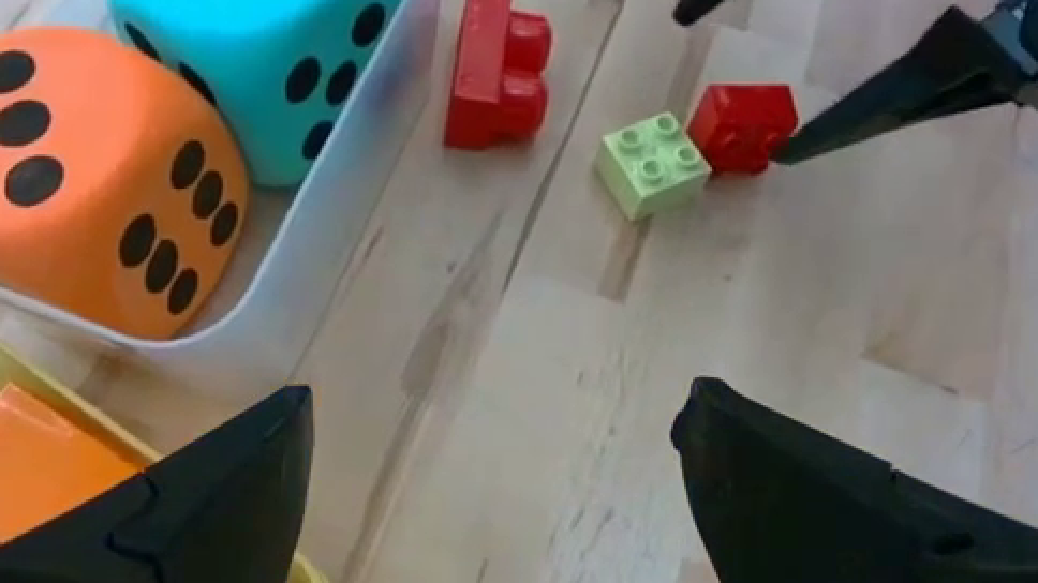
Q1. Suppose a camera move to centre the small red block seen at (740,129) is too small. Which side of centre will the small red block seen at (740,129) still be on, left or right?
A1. right

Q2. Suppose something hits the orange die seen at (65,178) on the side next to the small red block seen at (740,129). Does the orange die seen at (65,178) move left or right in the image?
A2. left

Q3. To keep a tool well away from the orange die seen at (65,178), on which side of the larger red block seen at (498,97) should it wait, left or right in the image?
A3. right

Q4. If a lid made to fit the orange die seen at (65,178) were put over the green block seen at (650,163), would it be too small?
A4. no

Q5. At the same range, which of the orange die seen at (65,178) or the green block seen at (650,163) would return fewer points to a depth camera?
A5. the green block

